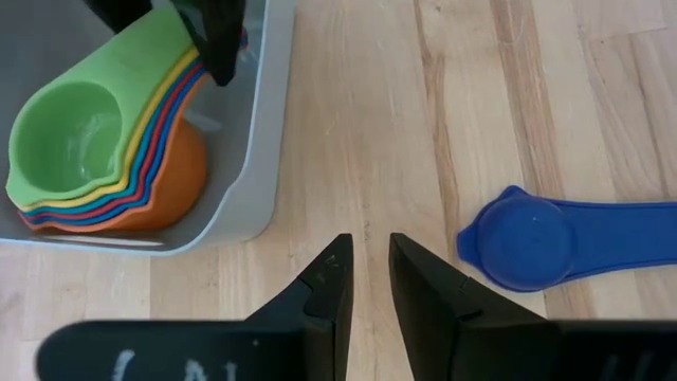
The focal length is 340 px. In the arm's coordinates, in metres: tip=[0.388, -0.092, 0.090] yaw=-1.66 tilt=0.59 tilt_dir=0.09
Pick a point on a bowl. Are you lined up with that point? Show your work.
Bowl: pixel (69, 141)
Going straight down, the gripper lands at: (378, 263)
Gap right in the image ~ -0.152 m
Gap up in the image ~ 0.059 m
Image right, in the arm's axes = (cos(yaw), sin(yaw)) = (cos(-1.66), sin(-1.66)) = (-0.089, -0.996)
Image up, in the arm's axes = (-sin(yaw), cos(yaw)) = (0.996, -0.089)
Move = gap right * image right + gap up * image up = -0.152 * (-0.089, -0.996) + 0.059 * (0.996, -0.089) = (0.072, 0.146) m
New position = tip + move = (0.388, -0.092) + (0.072, 0.146) = (0.460, 0.054) m
Distance to move = sqrt(0.072**2 + 0.146**2) = 0.163 m
Lined up (within 0.02 m)? 0.163 >= 0.02, so no
